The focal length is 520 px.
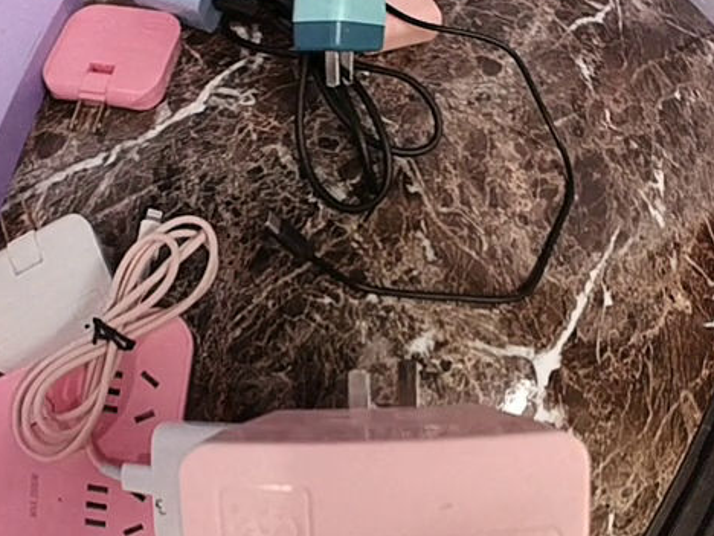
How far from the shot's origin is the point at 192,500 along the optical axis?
0.205ft

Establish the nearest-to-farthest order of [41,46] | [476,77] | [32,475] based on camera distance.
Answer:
[32,475] < [41,46] < [476,77]

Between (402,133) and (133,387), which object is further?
(402,133)

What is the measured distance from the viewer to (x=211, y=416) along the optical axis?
20.7 centimetres

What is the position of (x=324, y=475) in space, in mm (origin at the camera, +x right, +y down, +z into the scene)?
(-4, 26, 63)

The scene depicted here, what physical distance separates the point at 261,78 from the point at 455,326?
0.521 ft

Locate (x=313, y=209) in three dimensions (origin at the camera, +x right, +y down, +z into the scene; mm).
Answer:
(-20, -27, 243)

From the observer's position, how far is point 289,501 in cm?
6.2

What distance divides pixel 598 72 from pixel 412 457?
0.341 metres

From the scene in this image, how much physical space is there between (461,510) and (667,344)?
26.6 cm

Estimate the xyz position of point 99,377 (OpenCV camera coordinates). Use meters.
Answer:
(-0.092, 0.037, 0.168)

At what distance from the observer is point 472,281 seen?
0.821ft

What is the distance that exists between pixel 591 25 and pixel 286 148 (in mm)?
256

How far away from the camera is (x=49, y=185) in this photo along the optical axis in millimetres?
218

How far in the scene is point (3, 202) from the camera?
211 millimetres

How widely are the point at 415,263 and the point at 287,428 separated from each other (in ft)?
0.558

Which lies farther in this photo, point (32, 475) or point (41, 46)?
point (41, 46)

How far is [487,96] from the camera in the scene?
11.31 inches

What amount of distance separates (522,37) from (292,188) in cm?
19.1

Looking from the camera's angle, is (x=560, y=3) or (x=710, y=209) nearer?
(x=710, y=209)

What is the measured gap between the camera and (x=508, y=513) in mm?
62

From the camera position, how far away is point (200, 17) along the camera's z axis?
9.30 inches

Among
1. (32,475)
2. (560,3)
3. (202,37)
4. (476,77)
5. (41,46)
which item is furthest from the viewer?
(560,3)
